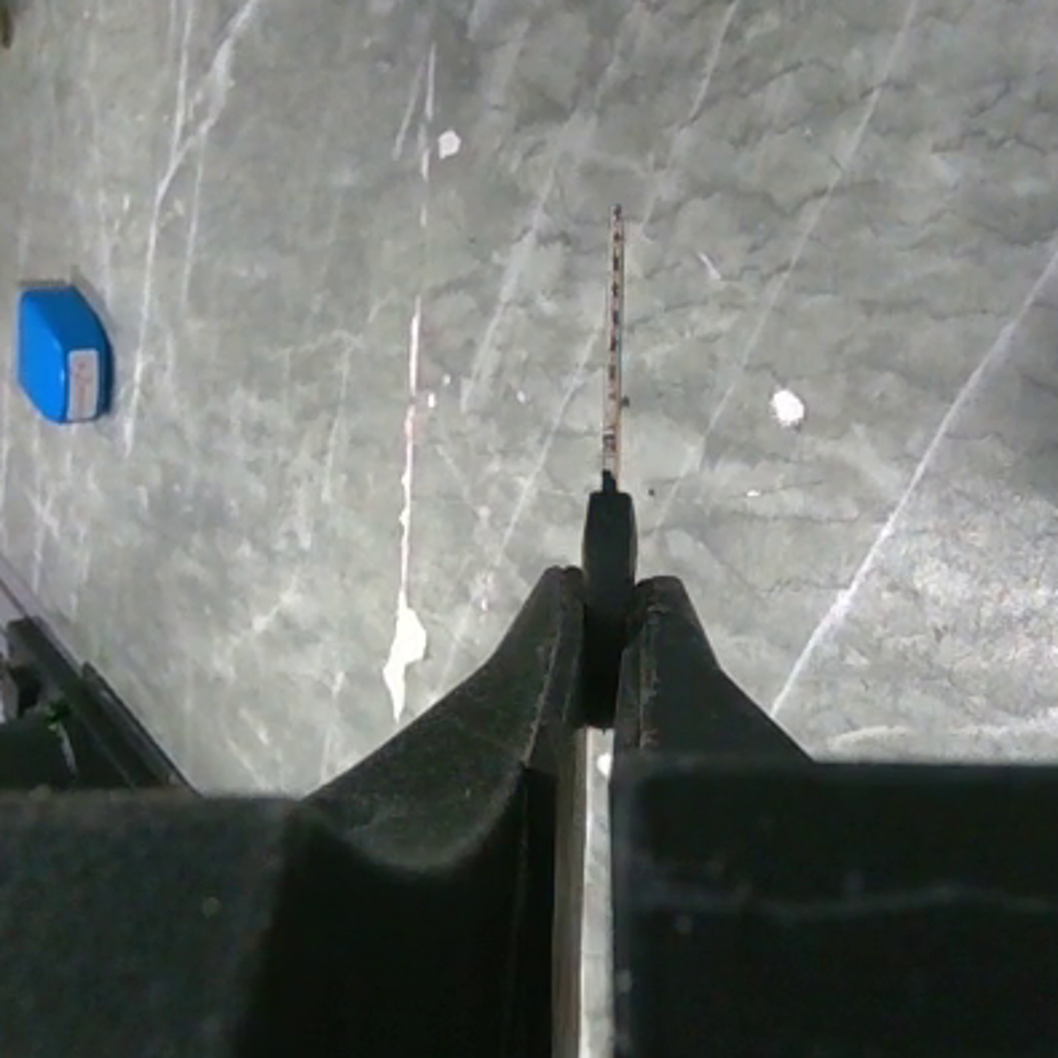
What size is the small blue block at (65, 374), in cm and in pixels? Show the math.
True size ≈ 5.5 cm
Endpoints: (65, 285), (65, 424)
Size in the image = 424 - 285 = 139 px
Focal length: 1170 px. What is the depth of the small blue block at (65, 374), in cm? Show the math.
Distance from the camera = focal length · true size / size in the image = 1170 · 5.5 / 139 = 46.3 cm
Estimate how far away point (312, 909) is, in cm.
3.6
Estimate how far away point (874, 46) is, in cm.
17.8
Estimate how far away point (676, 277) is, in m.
0.216
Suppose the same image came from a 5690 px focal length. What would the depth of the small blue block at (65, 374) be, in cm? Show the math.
Distance from the camera = focal length · true size / size in the image = 5690 · 5.5 / 139 = 225.1 cm
